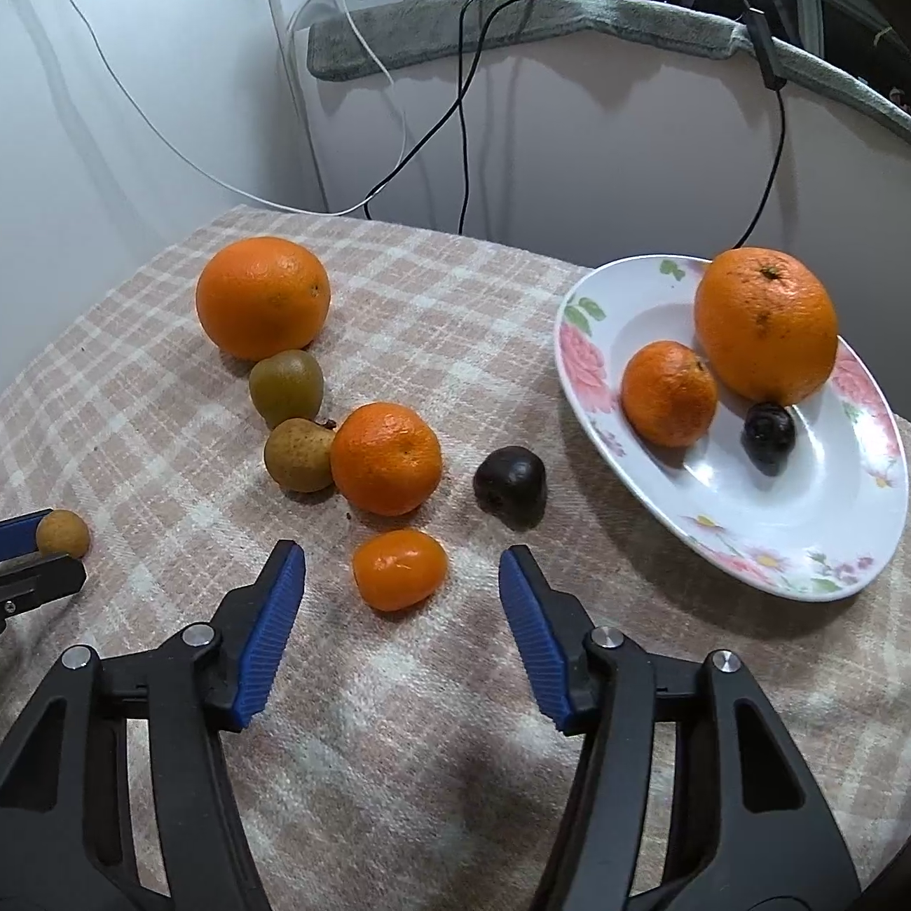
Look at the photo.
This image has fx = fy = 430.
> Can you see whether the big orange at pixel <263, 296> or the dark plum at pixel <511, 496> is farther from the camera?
The big orange.
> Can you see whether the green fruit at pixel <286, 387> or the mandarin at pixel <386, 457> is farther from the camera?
The green fruit.
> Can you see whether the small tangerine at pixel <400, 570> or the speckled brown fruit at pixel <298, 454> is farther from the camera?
The speckled brown fruit.
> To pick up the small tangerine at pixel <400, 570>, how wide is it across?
28 millimeters.
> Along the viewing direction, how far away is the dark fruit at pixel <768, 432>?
118 millimeters.
